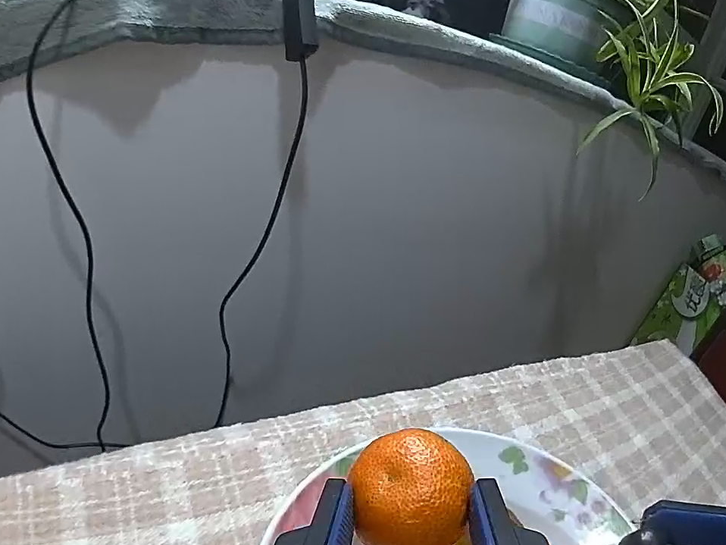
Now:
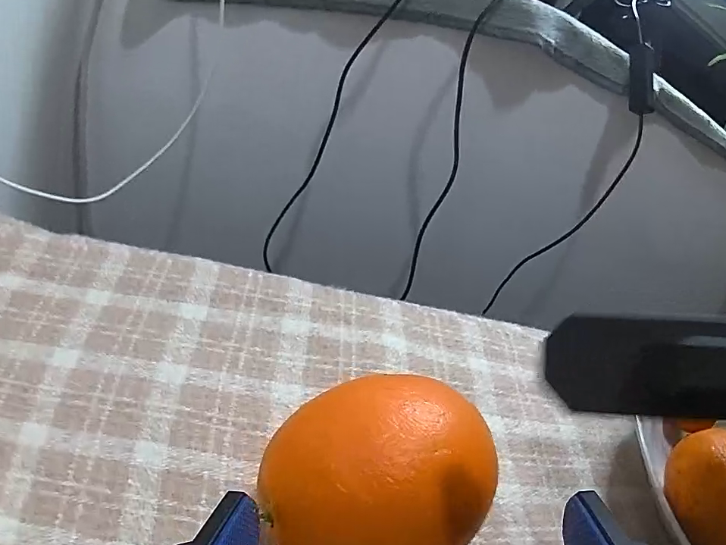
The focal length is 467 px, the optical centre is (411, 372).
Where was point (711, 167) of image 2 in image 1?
[462, 88]
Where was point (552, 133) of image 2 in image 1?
[206, 130]
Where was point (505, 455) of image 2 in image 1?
out of view
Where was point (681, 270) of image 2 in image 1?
[469, 225]
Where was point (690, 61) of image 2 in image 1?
out of view
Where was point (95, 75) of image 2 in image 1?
out of view
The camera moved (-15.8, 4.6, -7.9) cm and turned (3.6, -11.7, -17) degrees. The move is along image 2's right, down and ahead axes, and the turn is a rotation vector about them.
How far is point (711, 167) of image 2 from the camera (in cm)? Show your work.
Same point in image 1: (462, 88)
Lens distortion: too large to triangulate
Estimated depth ≈ 39.6 cm
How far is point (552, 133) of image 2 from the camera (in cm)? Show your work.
Same point in image 1: (206, 130)
Lens distortion: too large to triangulate
Estimated depth ≈ 36.8 cm
